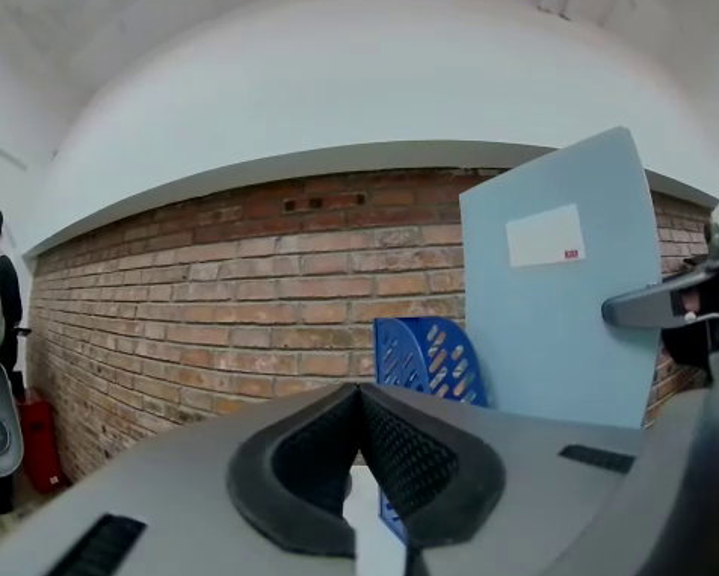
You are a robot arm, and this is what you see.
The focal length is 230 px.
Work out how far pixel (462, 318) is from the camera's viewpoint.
approximately 48.7cm
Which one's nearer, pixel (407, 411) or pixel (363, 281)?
pixel (407, 411)
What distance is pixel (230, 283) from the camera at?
approximately 55.9cm
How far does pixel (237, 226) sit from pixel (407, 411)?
approximately 66.1cm
